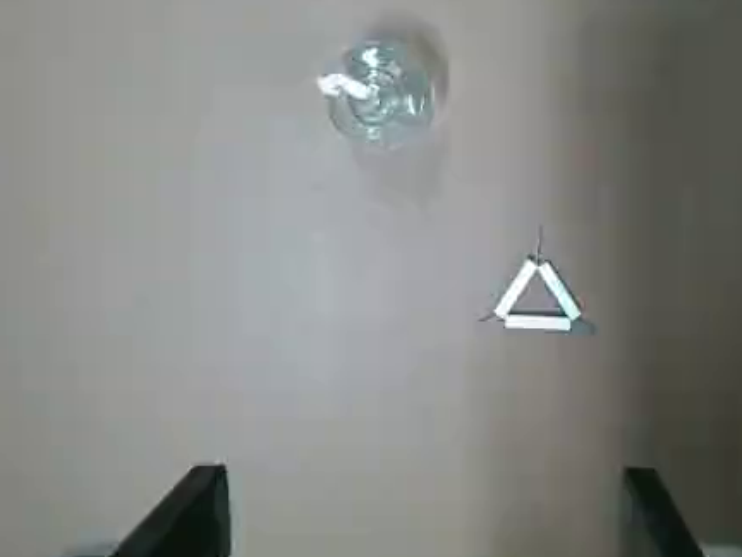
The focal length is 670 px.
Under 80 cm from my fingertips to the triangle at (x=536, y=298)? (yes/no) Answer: yes
